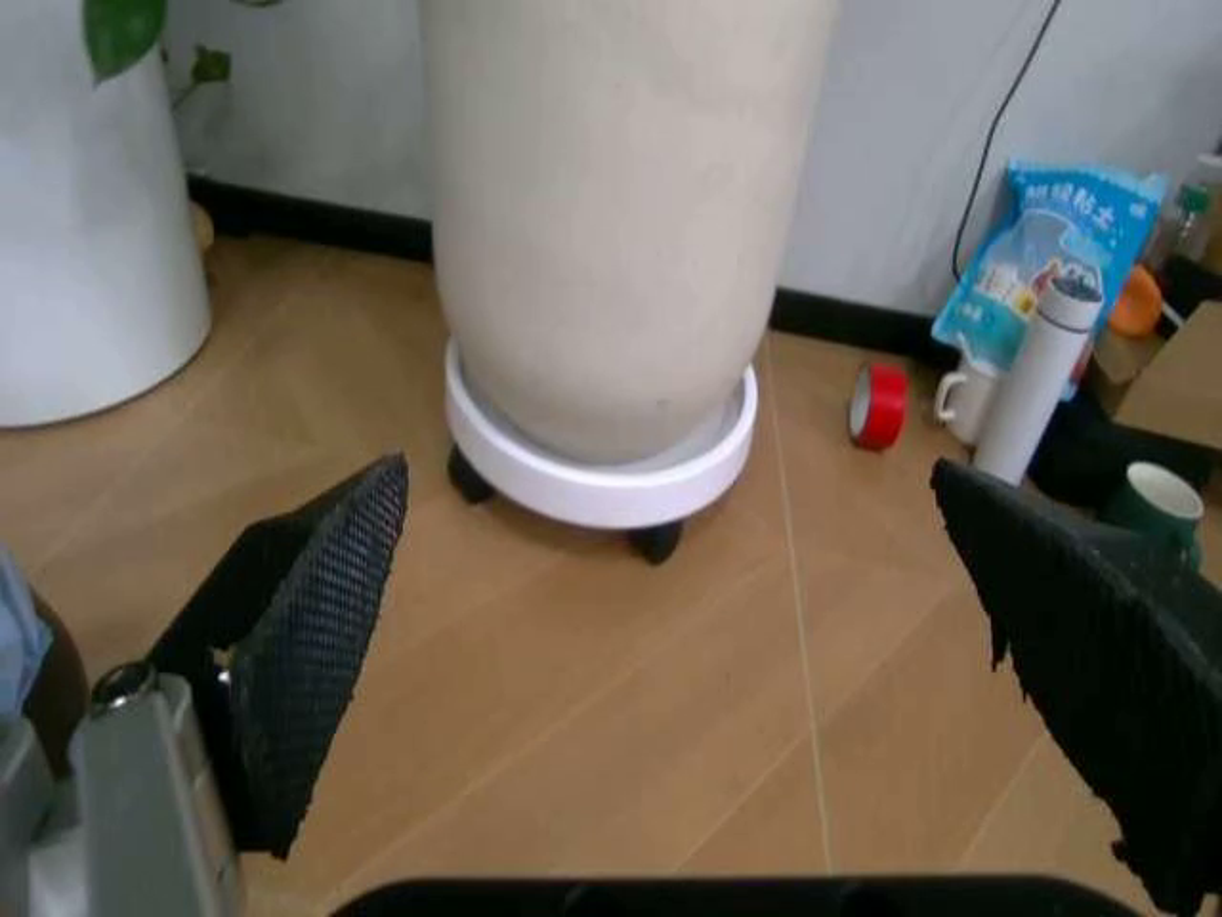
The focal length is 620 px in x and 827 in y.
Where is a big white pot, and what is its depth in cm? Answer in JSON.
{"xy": [600, 213], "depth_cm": 50.3}
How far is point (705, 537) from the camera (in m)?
0.761
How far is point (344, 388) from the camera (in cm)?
87.3
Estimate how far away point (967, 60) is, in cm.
89.3
